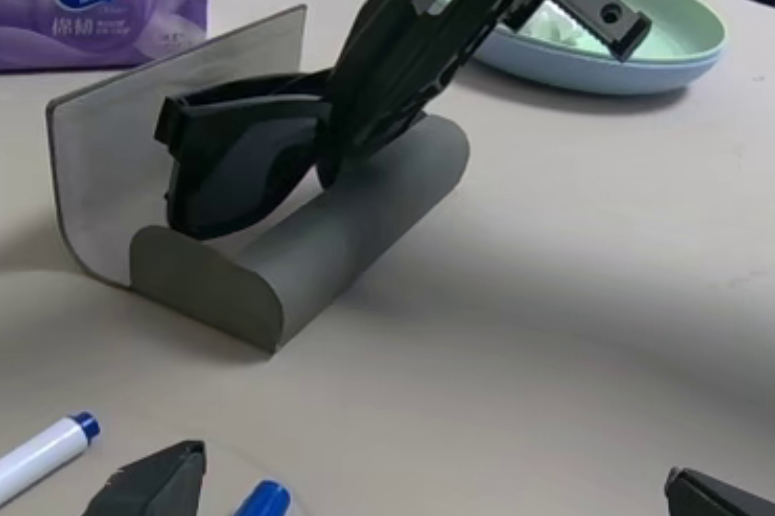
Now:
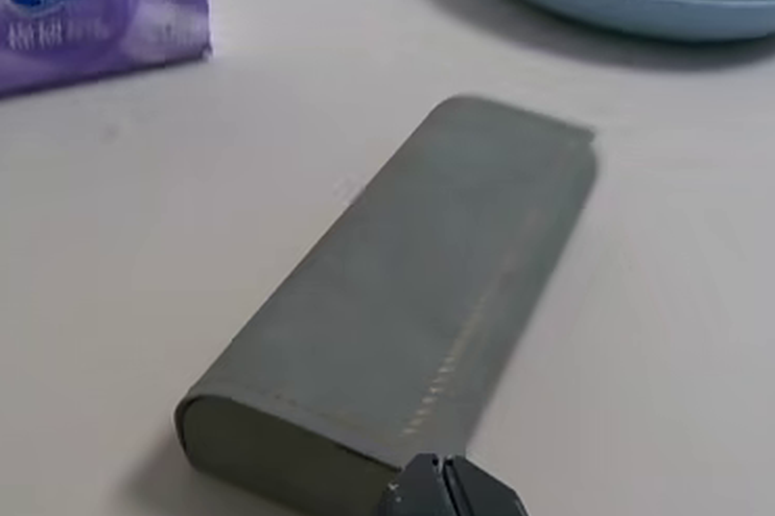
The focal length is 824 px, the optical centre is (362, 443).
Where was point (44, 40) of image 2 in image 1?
[79, 31]
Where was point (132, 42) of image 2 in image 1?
[145, 43]
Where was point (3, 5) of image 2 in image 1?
[51, 1]
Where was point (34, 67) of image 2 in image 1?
[68, 52]
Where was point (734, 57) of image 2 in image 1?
[626, 107]
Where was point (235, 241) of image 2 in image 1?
hidden
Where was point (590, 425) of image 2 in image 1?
[430, 307]
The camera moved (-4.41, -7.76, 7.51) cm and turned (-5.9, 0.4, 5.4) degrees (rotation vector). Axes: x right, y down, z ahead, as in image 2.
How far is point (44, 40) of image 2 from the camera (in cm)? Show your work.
Same point in image 1: (79, 31)
Lens distortion: small
Corrected for the turn = (79, 31) rotated by (5.9, -0.4, -5.4) degrees = (12, -51)
Parallax in y = -51 - 40 = -91 px
Pixels from centre = -51 - 443 = -494 px
Depth = (focal length · move down - pixels from centre · move ahead) / parallax = (824 · (-7.76) - (-494) · 7.51) / (-91) = (-6394.24 - (-3709.94)) / (-91) = -2684.3 / (-91) = 29.5 cm
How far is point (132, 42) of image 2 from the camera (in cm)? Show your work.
Same point in image 1: (145, 43)
Lens distortion: small
Corrected for the turn = (145, 43) rotated by (5.9, -0.4, -5.4) degrees = (83, -44)
Parallax in y = -44 - 42 = -86 px
Pixels from centre = -44 - 443 = -487 px
Depth = (focal length · move down - pixels from centre · move ahead) / parallax = (824 · (-7.76) - (-487) · 7.51) / (-86) = (-6394.24 - (-3657.37)) / (-86) = -2736.87 / (-86) = 31.8 cm
